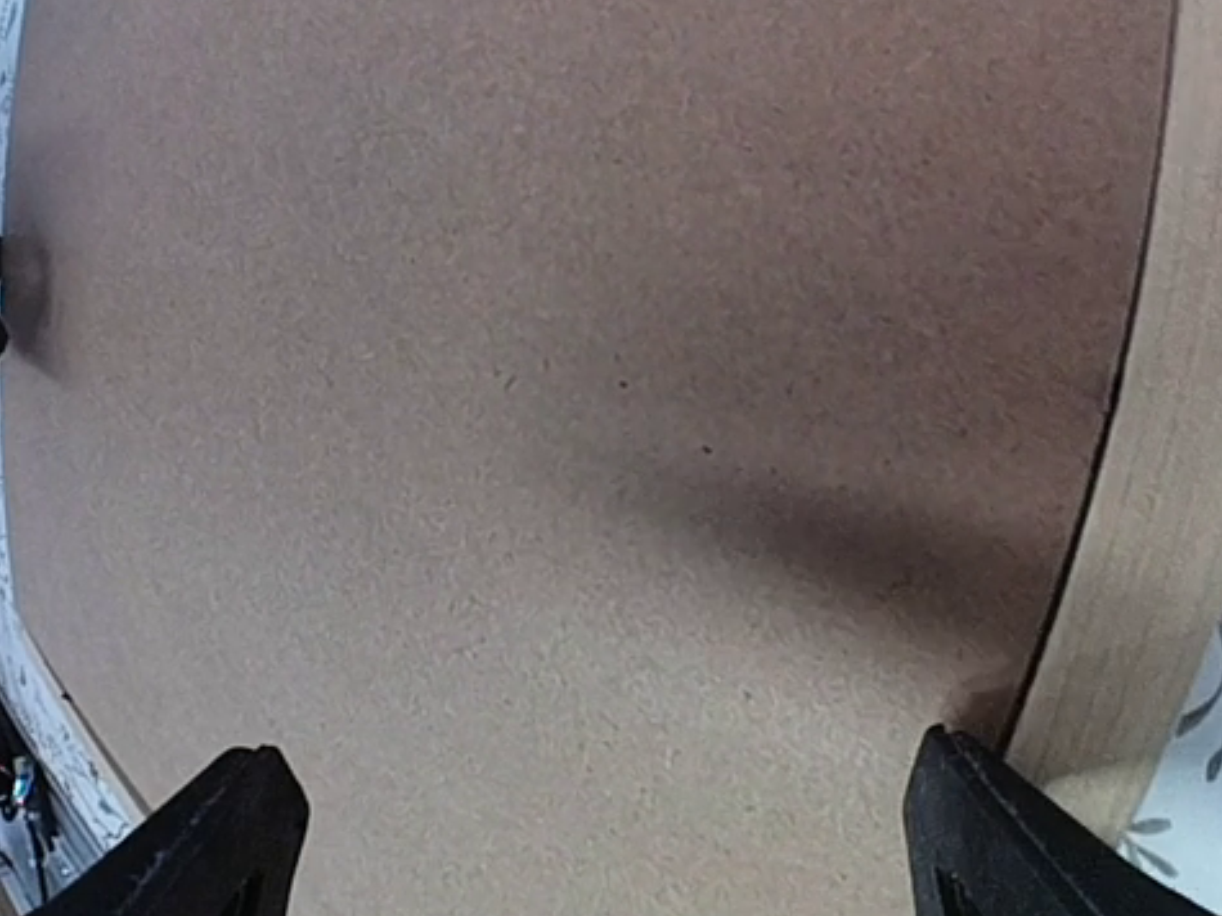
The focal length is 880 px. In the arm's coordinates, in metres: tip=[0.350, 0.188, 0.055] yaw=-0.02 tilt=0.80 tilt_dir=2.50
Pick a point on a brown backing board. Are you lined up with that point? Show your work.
Brown backing board: pixel (726, 88)
Spot straight below the gripper: (768, 687)
Error right in the image ≈ -0.006 m
Error up in the image ≈ 0.090 m
Image right, in the arm's axes = (cos(yaw), sin(yaw)) = (cos(-0.02), sin(-0.02)) = (1.000, -0.020)
Image up, in the arm's axes = (-sin(yaw), cos(yaw)) = (0.020, 1.000)
Move = error right × image right + error up × image up = -0.006 × (1.000, -0.020) + 0.090 × (0.020, 1.000) = (-0.004, 0.090) m
Goal = tip + move = (0.350, 0.188) + (-0.004, 0.090) = (0.346, 0.278) m
Distance to move = √((-0.004)² + 0.090²) = 0.090 m
Lined up (within 0.02 m)? 0.090 ≥ 0.02, so no
